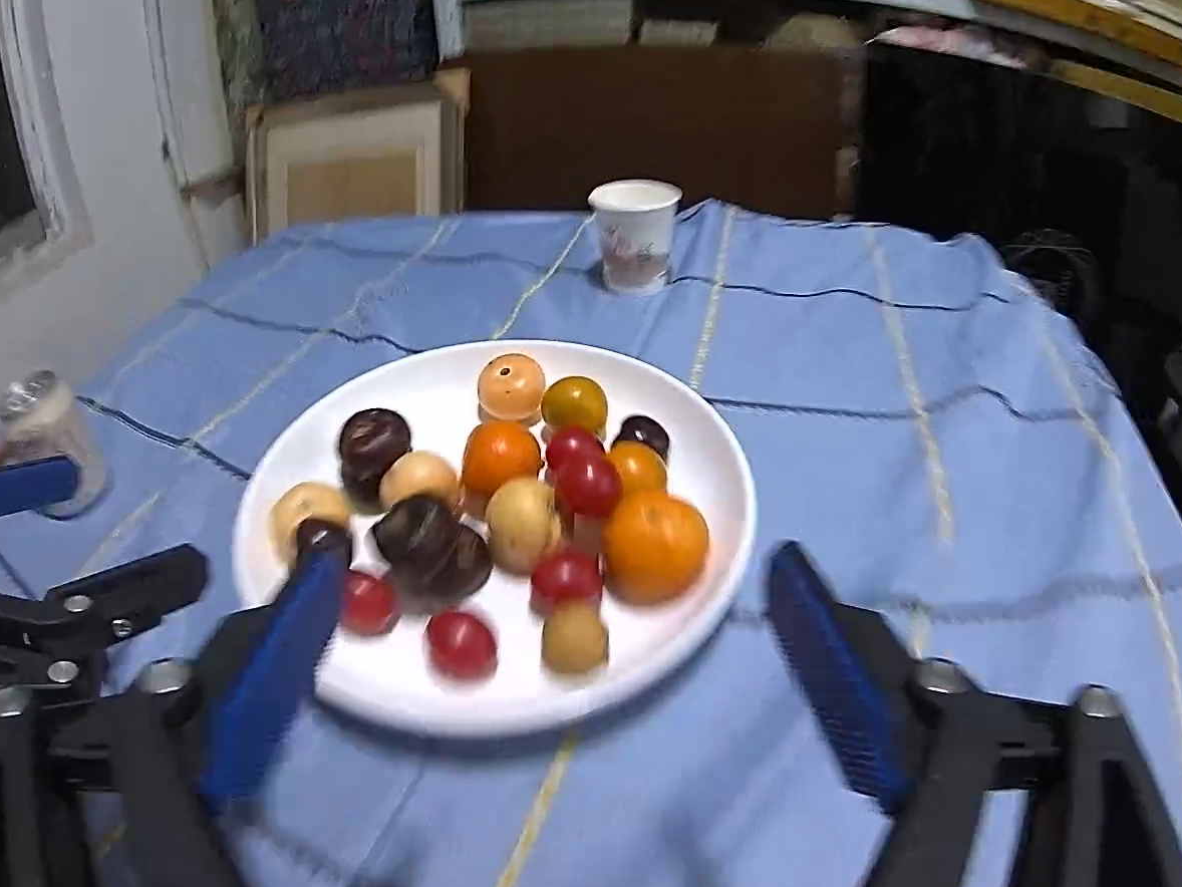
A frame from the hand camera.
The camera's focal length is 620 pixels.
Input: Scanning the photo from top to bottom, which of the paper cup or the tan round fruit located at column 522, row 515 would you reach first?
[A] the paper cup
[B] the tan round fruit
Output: A
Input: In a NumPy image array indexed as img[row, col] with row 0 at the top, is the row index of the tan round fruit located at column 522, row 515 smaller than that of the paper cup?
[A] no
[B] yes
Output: A
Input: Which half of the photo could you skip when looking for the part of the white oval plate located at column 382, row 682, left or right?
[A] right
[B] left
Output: A
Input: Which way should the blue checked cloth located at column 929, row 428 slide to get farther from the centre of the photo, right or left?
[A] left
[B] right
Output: B
